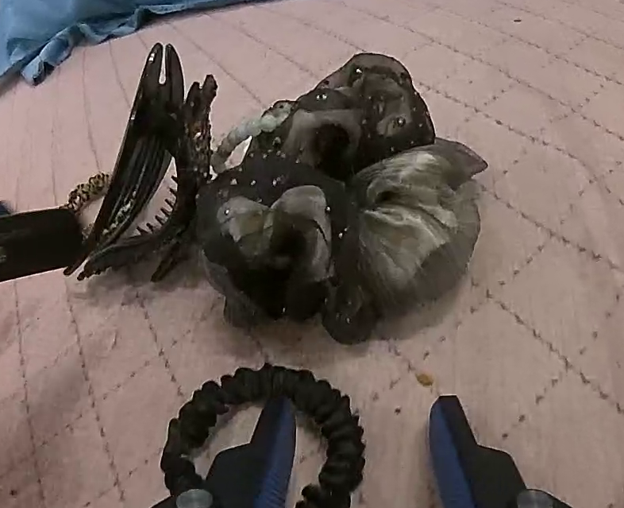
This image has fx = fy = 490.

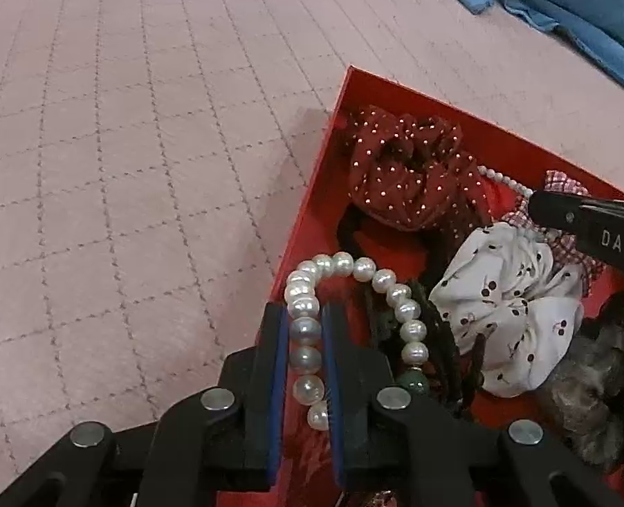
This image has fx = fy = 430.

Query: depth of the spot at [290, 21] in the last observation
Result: About 30.2 centimetres
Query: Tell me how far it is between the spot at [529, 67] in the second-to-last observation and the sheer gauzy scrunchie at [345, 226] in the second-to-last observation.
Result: About 15.8 centimetres
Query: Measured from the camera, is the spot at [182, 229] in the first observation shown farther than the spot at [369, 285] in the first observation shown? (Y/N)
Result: Y
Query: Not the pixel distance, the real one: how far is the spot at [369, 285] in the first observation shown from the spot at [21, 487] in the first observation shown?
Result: About 15.0 centimetres
